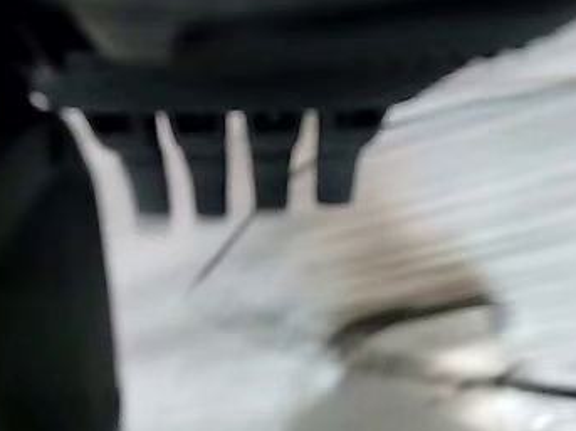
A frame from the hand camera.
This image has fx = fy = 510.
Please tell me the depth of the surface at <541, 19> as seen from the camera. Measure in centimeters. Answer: 6.3 centimeters
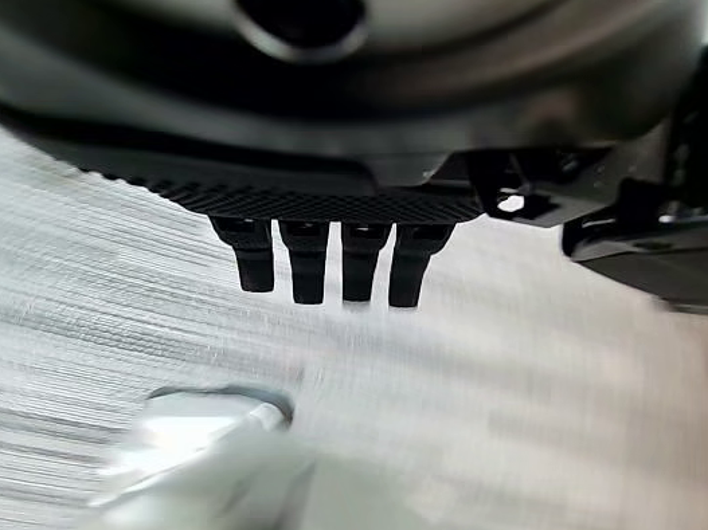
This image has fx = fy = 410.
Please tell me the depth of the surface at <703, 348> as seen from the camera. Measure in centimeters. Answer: 79.7 centimeters
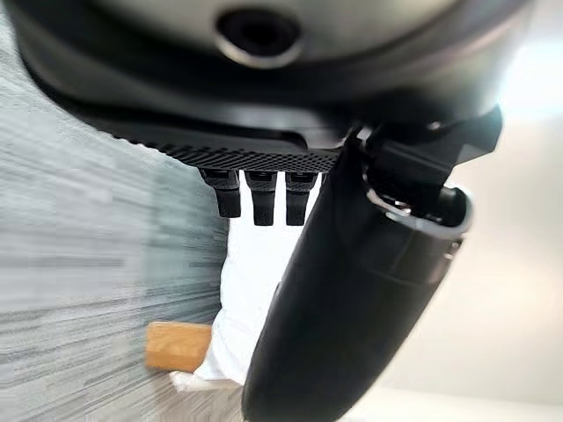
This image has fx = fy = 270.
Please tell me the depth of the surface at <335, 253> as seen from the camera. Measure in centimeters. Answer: 6.2 centimeters
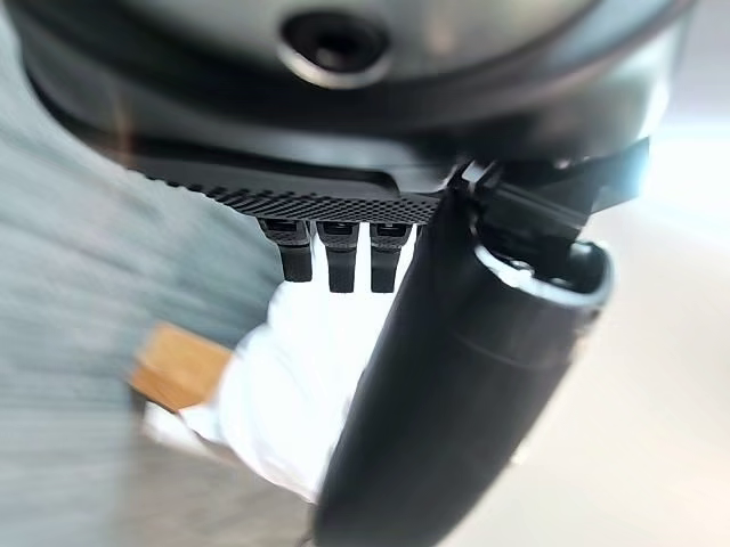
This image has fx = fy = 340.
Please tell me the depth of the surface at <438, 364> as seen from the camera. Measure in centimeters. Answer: 6.2 centimeters
